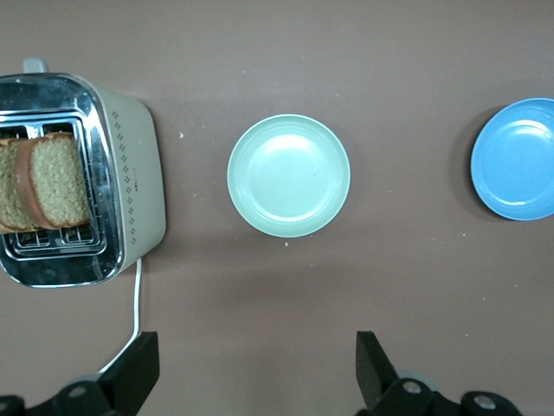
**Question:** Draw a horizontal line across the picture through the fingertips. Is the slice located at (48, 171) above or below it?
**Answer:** Above.

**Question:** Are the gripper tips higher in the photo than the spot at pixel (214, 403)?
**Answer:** Yes.

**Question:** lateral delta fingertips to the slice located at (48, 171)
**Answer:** 0.240 m left.

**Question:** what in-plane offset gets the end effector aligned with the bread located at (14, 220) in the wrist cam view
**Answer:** 0.289 m left, 0.034 m up.

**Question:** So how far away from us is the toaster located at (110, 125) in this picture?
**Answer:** ~0.392 m.

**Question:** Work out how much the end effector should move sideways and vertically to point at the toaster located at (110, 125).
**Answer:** 0.189 m left, 0.143 m up.

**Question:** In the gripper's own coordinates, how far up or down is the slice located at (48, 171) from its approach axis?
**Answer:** 0.089 m up.

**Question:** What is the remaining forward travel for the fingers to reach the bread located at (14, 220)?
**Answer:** ~0.213 m.

